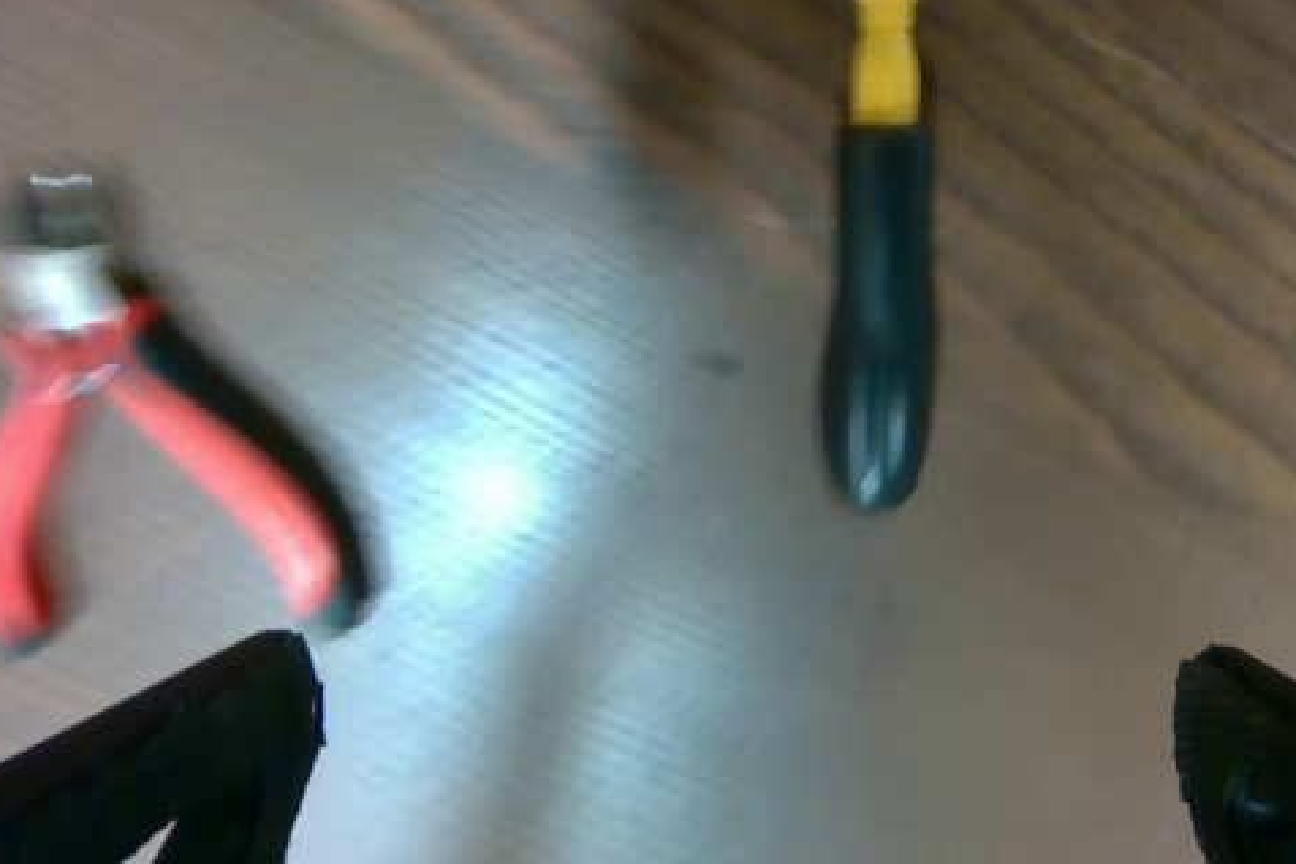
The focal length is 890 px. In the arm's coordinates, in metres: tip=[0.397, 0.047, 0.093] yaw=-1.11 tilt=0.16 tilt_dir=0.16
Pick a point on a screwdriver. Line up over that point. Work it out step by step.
Screwdriver: at (881, 351)
Spot straight below the gripper: (725, 398)
Offset right in the image ≈ 0.029 m
Offset up in the image ≈ 0.014 m
Image right, in the arm's axes = (cos(yaw), sin(yaw)) = (cos(-1.11), sin(-1.11)) = (0.445, -0.896)
Image up, in the arm's axes = (-sin(yaw), cos(yaw)) = (0.896, 0.445)
Move = offset right · image right + offset up · image up = 0.029 · (0.445, -0.896) + 0.014 · (0.896, 0.445) = (0.025, -0.020) m
New position = tip + move = (0.397, 0.047) + (0.025, -0.020) = (0.422, 0.027) m
Length of the move = √(0.025² + (-0.020)²) = 0.032 m
Lined up to begin with (within 0.02 m)? 0.032 ≥ 0.02, so no
